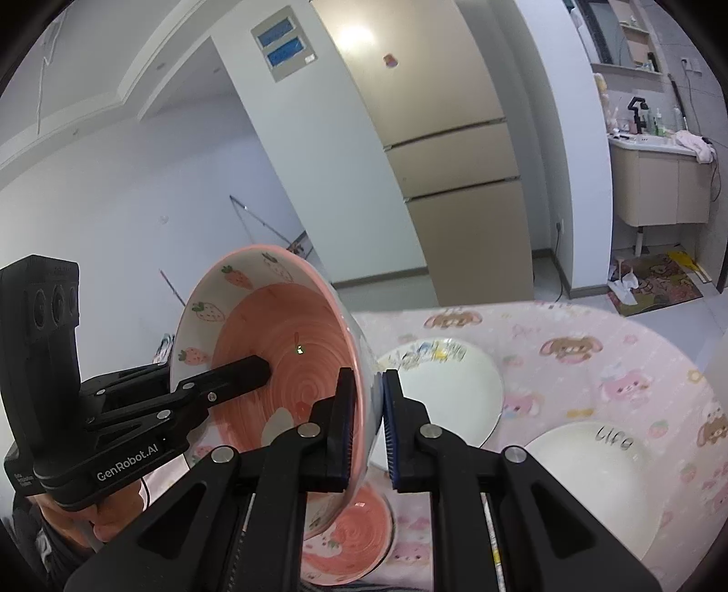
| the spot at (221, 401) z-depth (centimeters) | 12.6 |
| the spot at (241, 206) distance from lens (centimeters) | 291.7 |
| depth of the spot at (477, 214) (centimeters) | 108.6 |
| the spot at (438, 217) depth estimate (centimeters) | 115.7 |
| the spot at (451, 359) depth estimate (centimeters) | 37.8 |
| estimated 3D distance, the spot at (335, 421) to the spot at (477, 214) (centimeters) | 119.9 |
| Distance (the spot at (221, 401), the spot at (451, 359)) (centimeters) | 32.2 |
